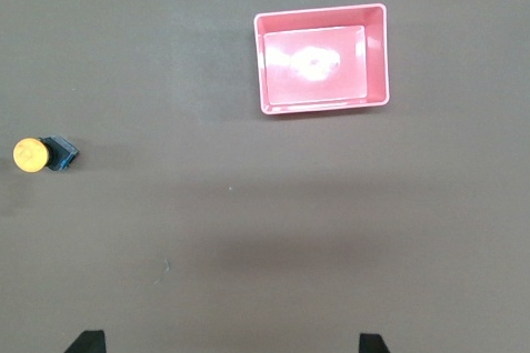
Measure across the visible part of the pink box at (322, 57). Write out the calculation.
Actual size ~ 11.8 cm
Edges: (319, 9), (327, 109)
Size in the image = sqrt((327 - 319)**2 + (109 - 9)**2) = 100 px
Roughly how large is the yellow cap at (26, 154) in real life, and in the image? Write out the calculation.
Actual size ~ 3.8 cm
Edges: (13, 154), (48, 154)
Size in the image = 48 - 13 = 35 px
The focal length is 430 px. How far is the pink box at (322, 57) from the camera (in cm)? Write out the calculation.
Distance from the camera = focal length * actual size / size in the image = 430 * 11.8 / 100 = 50.7 cm
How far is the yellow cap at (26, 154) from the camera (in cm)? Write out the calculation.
Distance from the camera = focal length * actual size / size in the image = 430 * 3.8 / 35 = 46.7 cm
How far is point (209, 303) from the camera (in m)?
0.60
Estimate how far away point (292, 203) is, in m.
0.57
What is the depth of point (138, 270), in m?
0.59
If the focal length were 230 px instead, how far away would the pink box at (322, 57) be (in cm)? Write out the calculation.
Distance from the camera = focal length * actual size / size in the image = 230 * 11.8 / 100 = 27.1 cm
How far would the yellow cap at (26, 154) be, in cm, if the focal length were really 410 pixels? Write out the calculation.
Distance from the camera = focal length * actual size / size in the image = 410 * 3.8 / 35 = 44.5 cm
